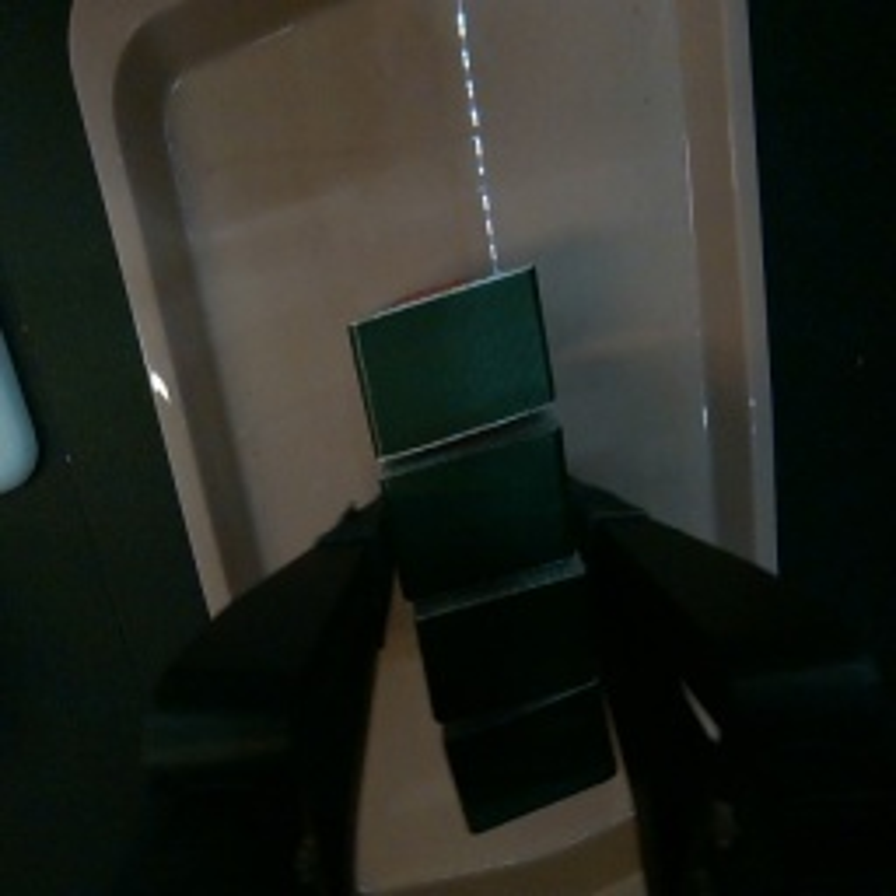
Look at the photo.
The sushi roll is at a depth of 10.9 centimeters.
The estimated length of the sushi roll is 3.7 centimeters.
The depth of the tray is 14.1 centimeters.
